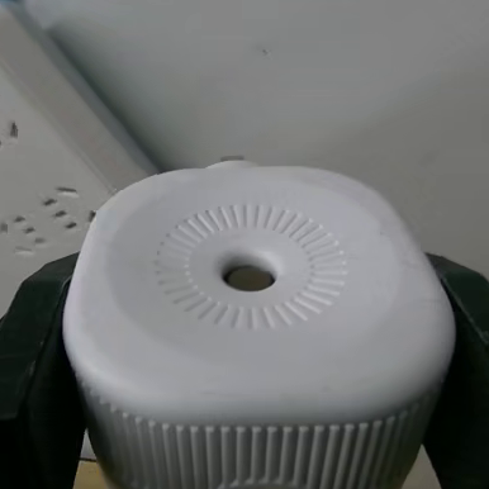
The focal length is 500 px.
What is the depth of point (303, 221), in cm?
8.3
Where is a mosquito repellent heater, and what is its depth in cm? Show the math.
Pixel: (257, 323)
Endpoints: (65, 338), (452, 338)
Size in the image = 452 - 65 = 387 px
True size ≈ 5.1 cm
Distance = focal length × true size / size in the image = 500 × 5.1 / 387 = 6.6 cm
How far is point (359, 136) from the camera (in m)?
0.168
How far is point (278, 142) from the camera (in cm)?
18.2
